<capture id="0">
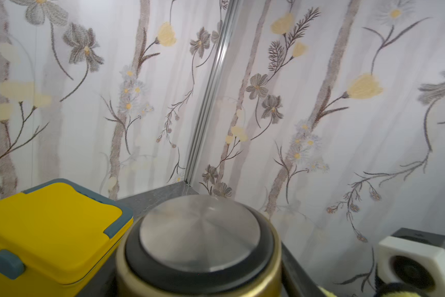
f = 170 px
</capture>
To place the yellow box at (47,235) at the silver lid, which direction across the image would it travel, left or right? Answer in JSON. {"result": "right"}
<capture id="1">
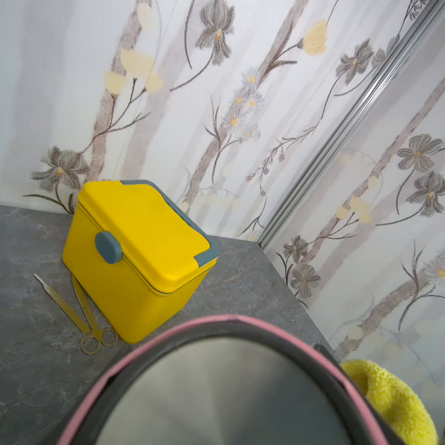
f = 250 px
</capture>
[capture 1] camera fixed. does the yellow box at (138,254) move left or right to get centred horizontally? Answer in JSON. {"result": "right"}
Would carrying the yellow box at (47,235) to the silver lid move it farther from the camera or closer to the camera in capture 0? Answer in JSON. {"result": "closer"}
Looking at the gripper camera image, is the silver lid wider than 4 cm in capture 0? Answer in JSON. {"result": true}
